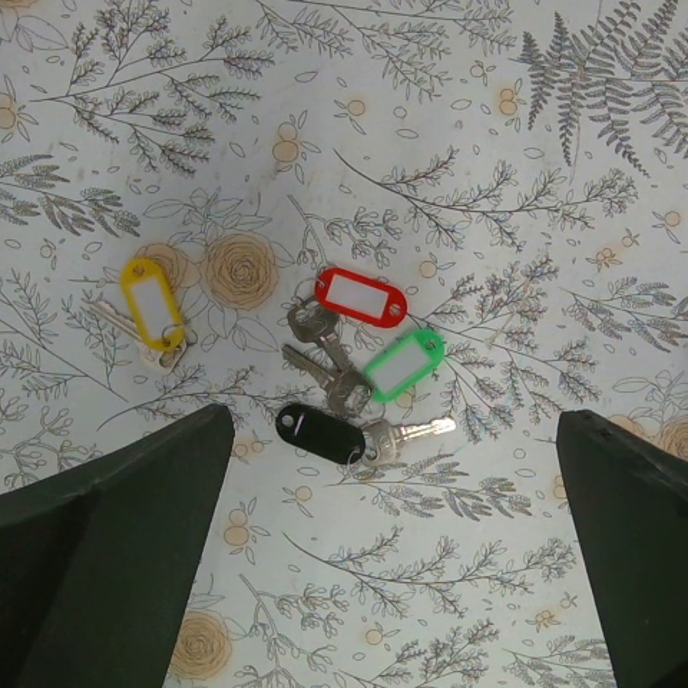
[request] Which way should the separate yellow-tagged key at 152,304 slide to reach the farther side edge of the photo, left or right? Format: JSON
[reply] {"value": "right"}
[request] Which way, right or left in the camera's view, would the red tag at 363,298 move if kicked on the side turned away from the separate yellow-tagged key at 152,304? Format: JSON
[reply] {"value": "left"}
